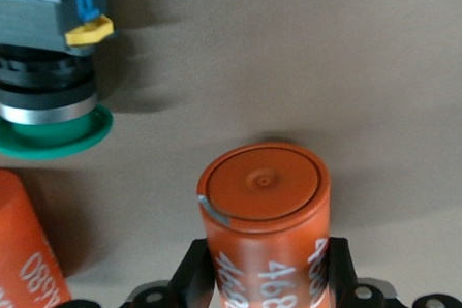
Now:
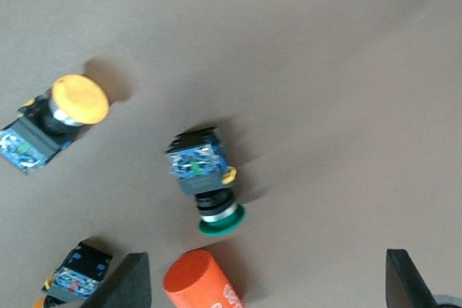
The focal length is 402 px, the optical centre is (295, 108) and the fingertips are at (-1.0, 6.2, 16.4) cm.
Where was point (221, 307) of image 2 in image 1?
[4, 297]
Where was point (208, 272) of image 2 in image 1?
out of view
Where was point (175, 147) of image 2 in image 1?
out of view
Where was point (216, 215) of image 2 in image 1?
[36, 111]
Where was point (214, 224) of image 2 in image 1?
[27, 131]
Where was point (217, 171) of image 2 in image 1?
[55, 1]
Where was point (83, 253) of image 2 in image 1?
out of view
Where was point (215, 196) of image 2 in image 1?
[40, 67]
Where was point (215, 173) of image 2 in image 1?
[50, 5]
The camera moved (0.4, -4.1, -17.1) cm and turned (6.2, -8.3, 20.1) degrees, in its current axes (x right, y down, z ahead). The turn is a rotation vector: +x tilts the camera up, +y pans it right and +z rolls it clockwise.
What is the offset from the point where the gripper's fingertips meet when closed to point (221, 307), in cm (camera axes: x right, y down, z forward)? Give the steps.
Match in image 1: (4, 297)
Lens distortion: small
Without the rotation = (4, 297) rotated by (-6.2, 8.3, -20.1) degrees = (154, 415)
Shift in y = 415 − 307 = 108 px
Pixels from centre = 415 − 108 = 307 px
Depth = (focal length × move down − pixels from centre × move ahead) ÷ shift = (402 × (-4.1) − 307 × (-17.1)) ÷ 108 = (-1648.2 − (-5249.7)) ÷ 108 = 3601.5 ÷ 108 = 33.3 cm
Right of the camera = (x − centre x) × depth ÷ focal length = (221 − 295) × 33.3 ÷ 402 = -6.1 cm
Down from the camera = (y − centre y) × depth ÷ focal length = (307 − 108) × 33.3 ÷ 402 = 16.5 cm
From the fingertips = (right, down, depth) − fingertips = (-6.1, 16.5, 33.3) − (-1.0, 6.2, 16.4) = (-5.1, 10.3, 16.9) cm
Between the fingers? no
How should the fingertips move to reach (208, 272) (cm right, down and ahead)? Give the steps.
Match in image 1: out of view, so can't triangulate
Estimated depth ≈ 33.0 cm
Right of the camera = (x − centre x) × depth ÷ focal length = (208 − 295) × 33.0 ÷ 402 = -7.1 cm
Down from the camera = (y − centre y) × depth ÷ focal length = (272 − 108) × 33.0 ÷ 402 = 13.5 cm
From the fingertips = (right, down, depth) − fingertips = (-7.1, 13.5, 33.0) − (-1.0, 6.2, 16.4) = (-6.1, 7.3, 16.6) cm
Between the fingers? no
